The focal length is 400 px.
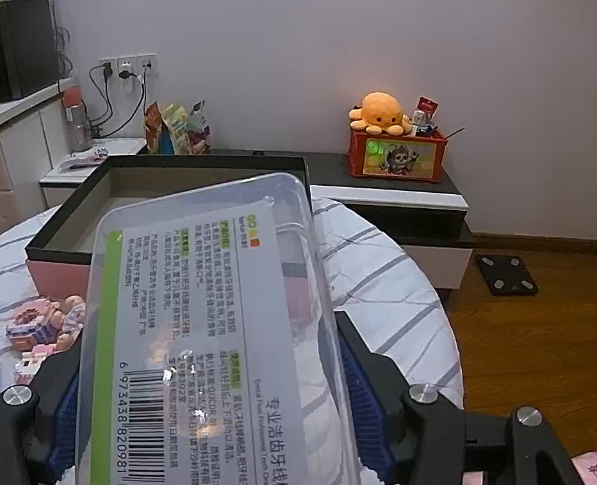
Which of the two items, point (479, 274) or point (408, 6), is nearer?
point (408, 6)

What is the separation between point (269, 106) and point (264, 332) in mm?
1437

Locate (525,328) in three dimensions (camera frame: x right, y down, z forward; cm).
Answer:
(88.3, 32.9, 130.9)

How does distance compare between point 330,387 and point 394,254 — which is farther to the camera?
point 394,254

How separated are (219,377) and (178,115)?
1320 millimetres

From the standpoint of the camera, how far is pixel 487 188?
159.0 centimetres

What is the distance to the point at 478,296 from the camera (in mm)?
1451

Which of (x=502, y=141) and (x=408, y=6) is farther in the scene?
(x=502, y=141)

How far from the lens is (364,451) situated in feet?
0.26

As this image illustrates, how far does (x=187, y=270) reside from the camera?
0.290 ft

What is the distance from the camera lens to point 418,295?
0.39 meters

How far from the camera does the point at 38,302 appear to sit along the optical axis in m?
0.31

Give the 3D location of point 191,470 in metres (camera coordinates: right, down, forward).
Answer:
(-0.018, 0.044, 0.065)

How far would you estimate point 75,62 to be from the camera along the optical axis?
1.29m

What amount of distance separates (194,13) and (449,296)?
4.600 ft

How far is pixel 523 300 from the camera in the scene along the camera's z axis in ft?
4.70

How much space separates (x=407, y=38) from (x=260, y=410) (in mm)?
1476
